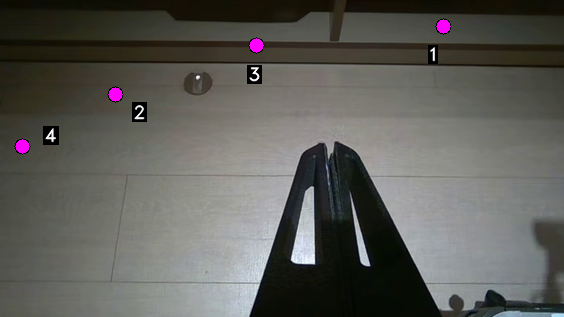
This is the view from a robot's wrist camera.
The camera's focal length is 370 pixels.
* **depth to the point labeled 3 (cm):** 73.0
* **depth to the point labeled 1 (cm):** 71.8
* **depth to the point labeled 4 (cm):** 74.5
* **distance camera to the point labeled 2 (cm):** 77.5
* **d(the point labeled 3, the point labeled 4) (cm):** 50.1
